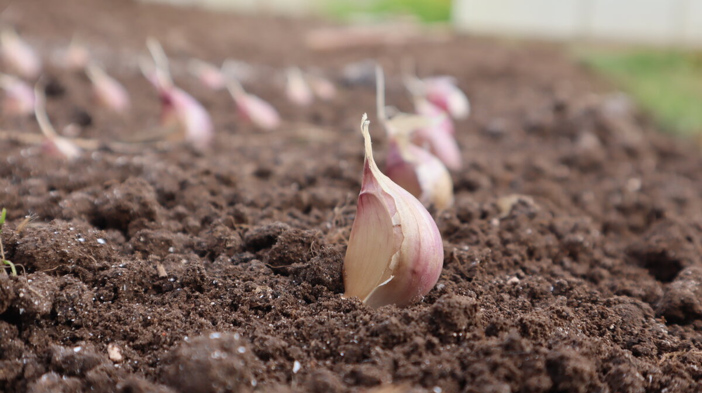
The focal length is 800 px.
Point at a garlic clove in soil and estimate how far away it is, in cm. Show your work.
Position in the image: (390, 242)
Edge pixels: (364, 114), (400, 305)
Size in the image = sqrt((400 - 364)**2 + (305 - 114)**2) = 194 px
Physical size ~ 4.5 cm
Distance = focal length * physical size / size in the image = 800 * 4.5 / 194 = 18.6 cm
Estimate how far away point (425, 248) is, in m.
0.184
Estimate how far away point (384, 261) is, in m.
0.184
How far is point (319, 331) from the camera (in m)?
0.177
